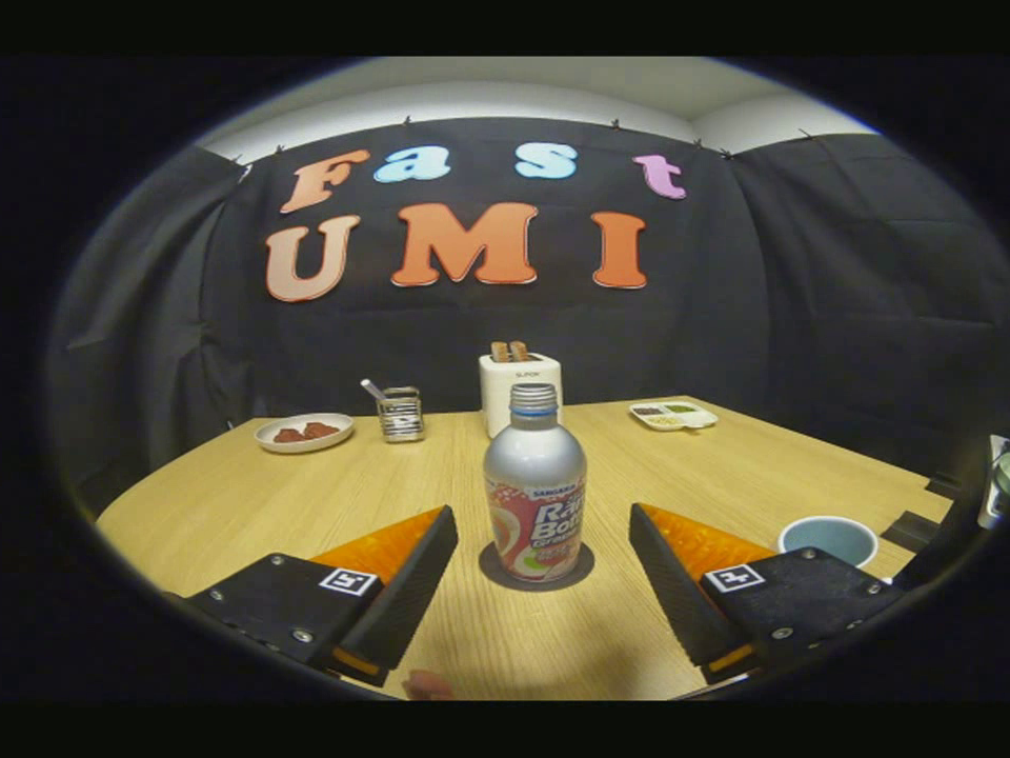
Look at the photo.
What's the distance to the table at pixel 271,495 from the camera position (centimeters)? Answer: 32
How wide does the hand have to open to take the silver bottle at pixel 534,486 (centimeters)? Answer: 6
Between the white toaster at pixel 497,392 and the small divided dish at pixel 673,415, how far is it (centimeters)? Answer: 33
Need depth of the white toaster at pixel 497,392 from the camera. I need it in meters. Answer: 0.52
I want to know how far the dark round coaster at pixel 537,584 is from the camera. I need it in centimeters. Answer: 21
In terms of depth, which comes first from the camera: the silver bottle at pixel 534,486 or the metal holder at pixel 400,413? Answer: silver bottle
